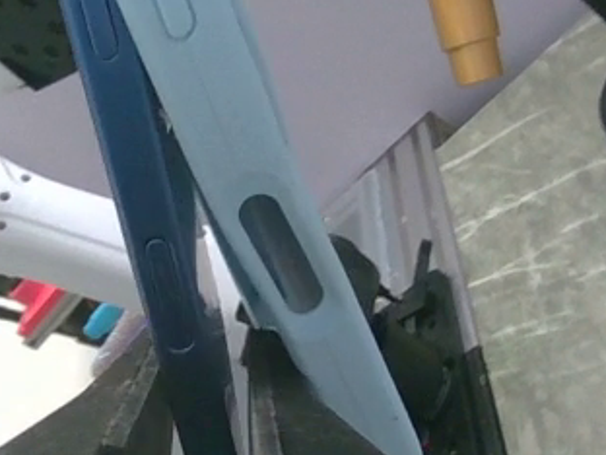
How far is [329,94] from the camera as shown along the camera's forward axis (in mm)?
755

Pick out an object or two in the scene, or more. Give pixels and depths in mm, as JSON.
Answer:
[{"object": "case", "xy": [232, 164], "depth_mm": 110}, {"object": "dark blue phone", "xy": [134, 183], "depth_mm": 112}]

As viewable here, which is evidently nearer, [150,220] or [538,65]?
[150,220]

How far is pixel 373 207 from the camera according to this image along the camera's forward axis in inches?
29.50

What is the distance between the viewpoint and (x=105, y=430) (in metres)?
0.092

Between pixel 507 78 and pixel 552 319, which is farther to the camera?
pixel 507 78

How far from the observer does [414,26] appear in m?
0.715

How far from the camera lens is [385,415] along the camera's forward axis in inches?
4.99

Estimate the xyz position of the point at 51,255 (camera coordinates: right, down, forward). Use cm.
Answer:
(-14.4, 1.6, 47.1)

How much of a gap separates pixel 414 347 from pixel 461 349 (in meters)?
0.045

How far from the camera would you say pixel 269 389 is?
10.7 centimetres

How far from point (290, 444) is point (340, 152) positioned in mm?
714

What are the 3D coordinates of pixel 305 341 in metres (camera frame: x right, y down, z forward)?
(0.000, 0.016, 0.120)

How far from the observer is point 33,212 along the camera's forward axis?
0.471m

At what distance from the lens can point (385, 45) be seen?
72.6 cm

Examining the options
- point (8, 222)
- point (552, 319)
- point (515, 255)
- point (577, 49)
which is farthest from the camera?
point (577, 49)

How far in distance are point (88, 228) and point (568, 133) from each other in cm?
33.6

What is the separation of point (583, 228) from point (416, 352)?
0.128m
